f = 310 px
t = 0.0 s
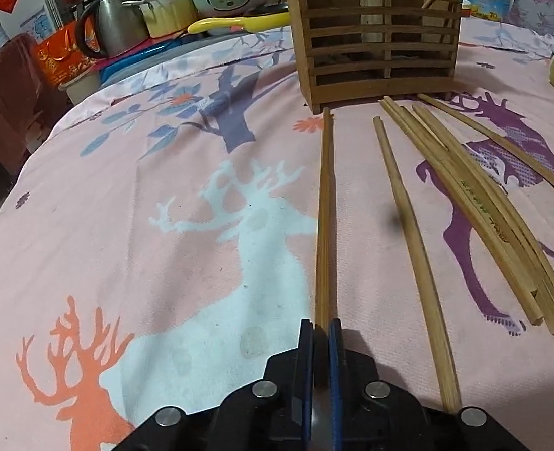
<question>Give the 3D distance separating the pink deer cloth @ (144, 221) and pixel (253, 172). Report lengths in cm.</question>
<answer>Around 8.0 centimetres</answer>
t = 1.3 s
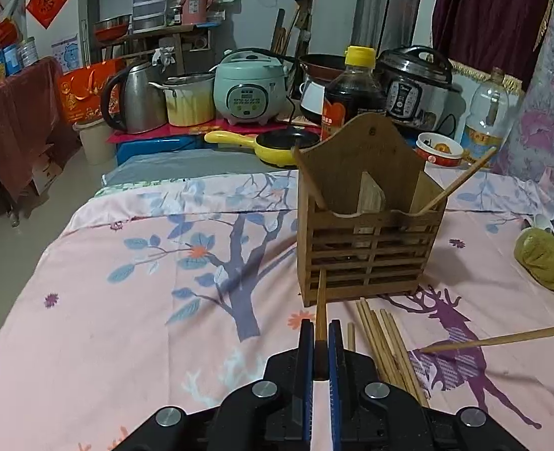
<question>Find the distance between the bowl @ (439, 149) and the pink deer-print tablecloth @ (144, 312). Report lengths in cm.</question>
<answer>Around 71.9 centimetres</answer>
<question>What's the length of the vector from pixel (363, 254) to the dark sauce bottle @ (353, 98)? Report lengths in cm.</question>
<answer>Around 16.8 centimetres</answer>
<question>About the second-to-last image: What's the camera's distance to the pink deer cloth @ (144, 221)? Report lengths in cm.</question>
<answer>Around 19.1 centimetres</answer>
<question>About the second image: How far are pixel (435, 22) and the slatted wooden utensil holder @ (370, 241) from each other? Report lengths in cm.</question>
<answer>Around 100.6 centimetres</answer>
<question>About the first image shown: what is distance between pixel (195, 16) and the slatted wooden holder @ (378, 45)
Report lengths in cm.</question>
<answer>Around 76.7 centimetres</answer>
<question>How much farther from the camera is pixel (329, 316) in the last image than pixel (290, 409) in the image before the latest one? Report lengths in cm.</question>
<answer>25.0 centimetres</answer>
